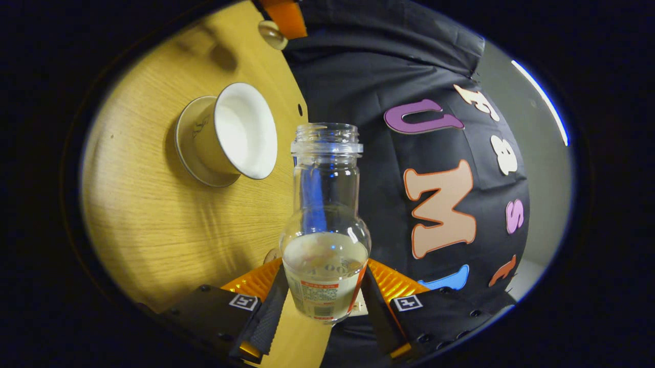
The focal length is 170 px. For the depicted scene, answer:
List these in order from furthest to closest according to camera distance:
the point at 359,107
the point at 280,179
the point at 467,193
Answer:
1. the point at 359,107
2. the point at 467,193
3. the point at 280,179

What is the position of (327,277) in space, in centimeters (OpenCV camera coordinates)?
(0.0, 5.6, 7.8)

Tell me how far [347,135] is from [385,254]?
54.9 cm

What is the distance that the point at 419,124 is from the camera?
21.99 inches

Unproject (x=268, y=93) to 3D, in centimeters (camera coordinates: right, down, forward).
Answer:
(-14.7, -26.8, 32.0)

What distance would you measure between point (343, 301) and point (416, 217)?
51.5cm

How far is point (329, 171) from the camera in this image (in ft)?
0.280

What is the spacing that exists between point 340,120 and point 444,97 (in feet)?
2.108

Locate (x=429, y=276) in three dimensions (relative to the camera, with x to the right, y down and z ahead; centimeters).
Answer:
(38.2, 37.9, 44.3)

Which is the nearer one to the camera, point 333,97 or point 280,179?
point 280,179

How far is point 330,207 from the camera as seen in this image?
0.292 ft

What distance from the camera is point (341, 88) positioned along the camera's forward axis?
67.8cm

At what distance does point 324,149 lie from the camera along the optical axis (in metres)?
0.082

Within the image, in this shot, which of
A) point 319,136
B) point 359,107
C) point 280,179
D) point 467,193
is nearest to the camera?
point 319,136

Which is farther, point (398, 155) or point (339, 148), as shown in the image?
point (398, 155)

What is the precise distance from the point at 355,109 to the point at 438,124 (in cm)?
38.3

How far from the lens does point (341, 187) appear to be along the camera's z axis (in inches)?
3.47

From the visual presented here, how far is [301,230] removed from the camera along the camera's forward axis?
8.9cm

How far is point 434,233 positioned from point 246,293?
23.84 inches

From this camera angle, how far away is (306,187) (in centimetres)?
8.8

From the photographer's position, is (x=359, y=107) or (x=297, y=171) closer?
(x=297, y=171)

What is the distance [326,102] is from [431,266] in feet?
3.013

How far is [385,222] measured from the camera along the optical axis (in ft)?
1.738
